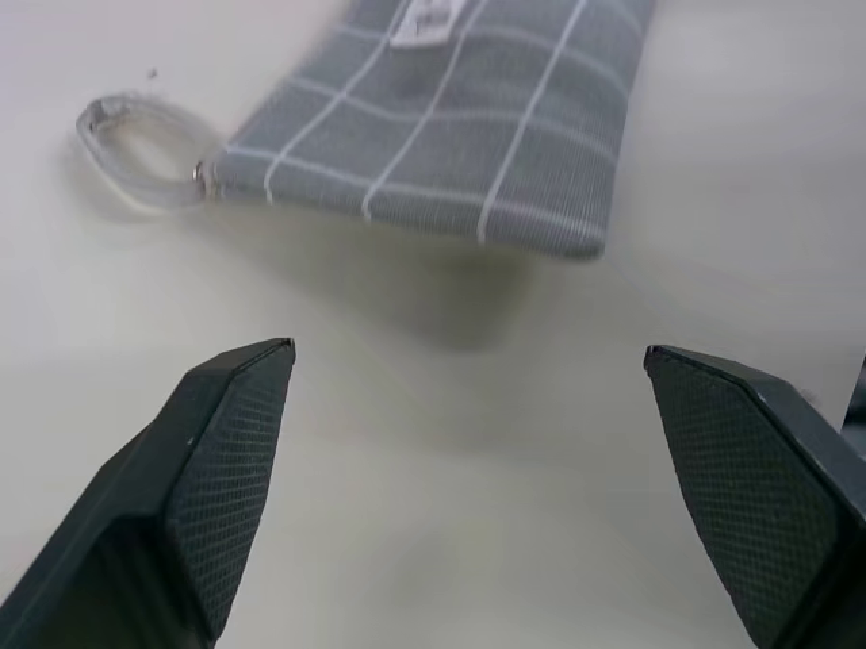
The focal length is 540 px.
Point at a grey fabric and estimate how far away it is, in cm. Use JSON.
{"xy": [482, 135], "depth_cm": 16.6}
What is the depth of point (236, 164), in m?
0.18
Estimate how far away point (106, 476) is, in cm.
6.1
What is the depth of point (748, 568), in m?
0.07
